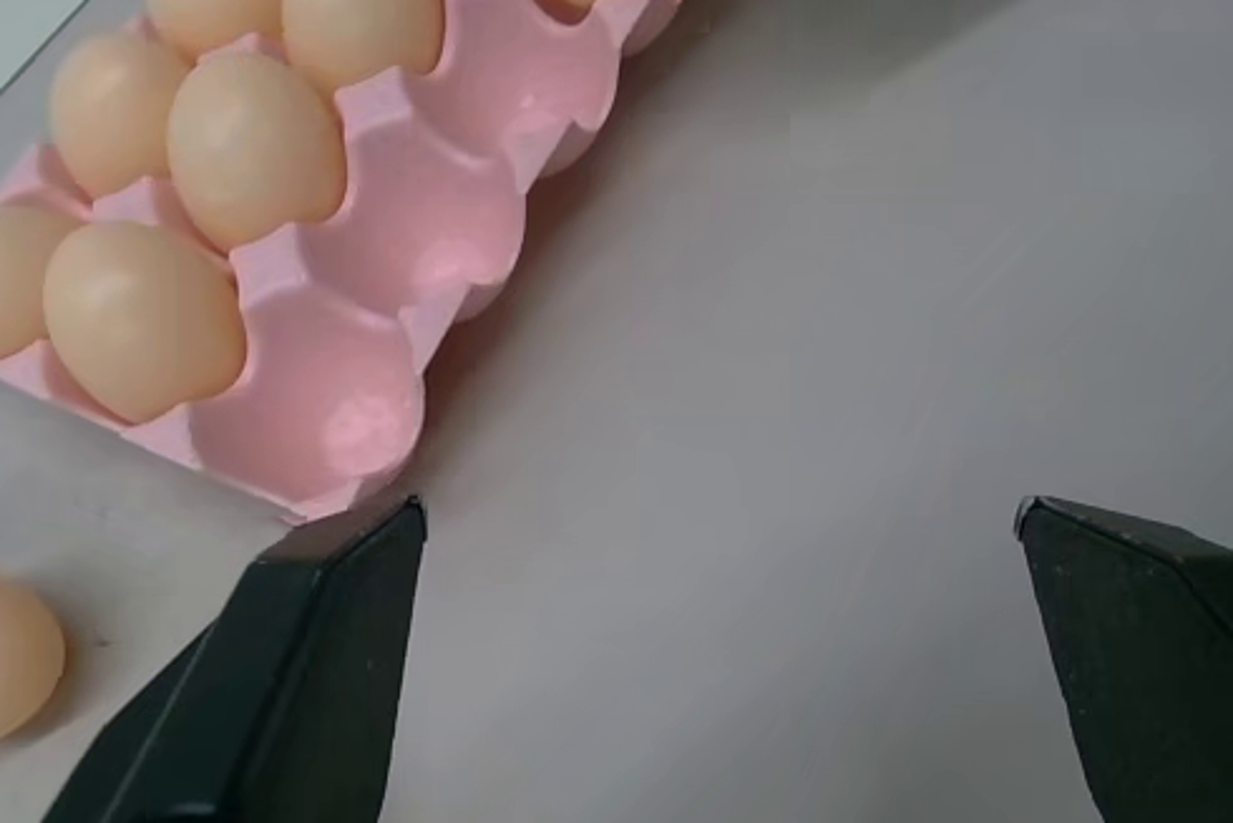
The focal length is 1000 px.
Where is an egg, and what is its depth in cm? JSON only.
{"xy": [144, 325], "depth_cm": 20.2}
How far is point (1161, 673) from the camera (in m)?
0.08
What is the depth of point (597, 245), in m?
0.24
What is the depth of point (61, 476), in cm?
23.5
